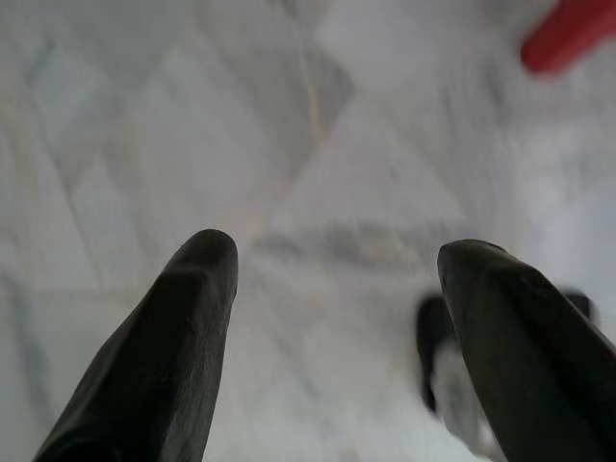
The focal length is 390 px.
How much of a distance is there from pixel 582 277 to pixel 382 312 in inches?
12.93

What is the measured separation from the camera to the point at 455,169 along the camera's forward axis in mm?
649

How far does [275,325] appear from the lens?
0.657 metres

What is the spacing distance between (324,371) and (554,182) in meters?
0.491

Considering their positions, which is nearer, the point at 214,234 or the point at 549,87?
the point at 214,234

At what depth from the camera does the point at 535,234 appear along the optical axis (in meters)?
0.637

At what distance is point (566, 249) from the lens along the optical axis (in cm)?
63.3

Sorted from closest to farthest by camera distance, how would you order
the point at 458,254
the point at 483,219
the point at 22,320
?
the point at 458,254 → the point at 483,219 → the point at 22,320

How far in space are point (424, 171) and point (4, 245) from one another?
2.701 ft

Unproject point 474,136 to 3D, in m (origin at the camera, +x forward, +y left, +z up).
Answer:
(0.649, -0.271, 0.162)

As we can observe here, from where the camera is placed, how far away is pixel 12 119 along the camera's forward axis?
859 mm

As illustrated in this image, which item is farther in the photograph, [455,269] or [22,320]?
[22,320]

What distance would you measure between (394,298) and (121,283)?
1.583 ft

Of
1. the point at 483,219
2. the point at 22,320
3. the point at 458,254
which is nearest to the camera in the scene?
the point at 458,254

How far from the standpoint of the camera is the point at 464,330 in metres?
0.089

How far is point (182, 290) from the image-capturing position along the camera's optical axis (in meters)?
0.070

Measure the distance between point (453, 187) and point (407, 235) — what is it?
111 mm

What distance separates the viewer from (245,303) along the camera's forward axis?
0.662 meters

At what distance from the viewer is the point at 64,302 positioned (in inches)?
29.19

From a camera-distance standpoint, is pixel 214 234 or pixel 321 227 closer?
pixel 214 234

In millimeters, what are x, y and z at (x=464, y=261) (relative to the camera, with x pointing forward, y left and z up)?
(90, -35, -7)

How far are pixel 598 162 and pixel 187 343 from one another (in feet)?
2.518

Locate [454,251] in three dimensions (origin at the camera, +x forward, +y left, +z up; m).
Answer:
(0.097, -0.035, -0.005)
